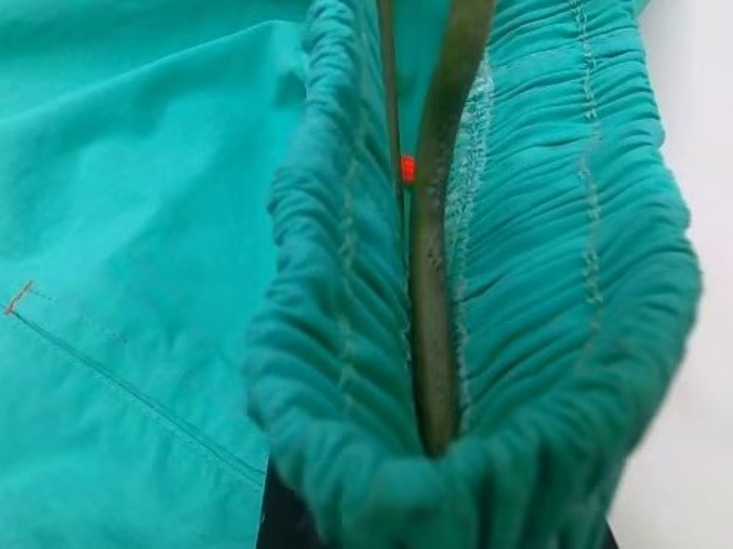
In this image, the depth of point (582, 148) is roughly 9.1 centimetres.
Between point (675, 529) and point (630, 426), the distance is 13.2 centimetres.
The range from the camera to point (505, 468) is 6.6 centimetres.
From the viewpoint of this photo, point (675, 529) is 18.1 centimetres away.
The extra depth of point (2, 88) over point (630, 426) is 9.2 centimetres.
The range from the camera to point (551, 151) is 9.2 centimetres.
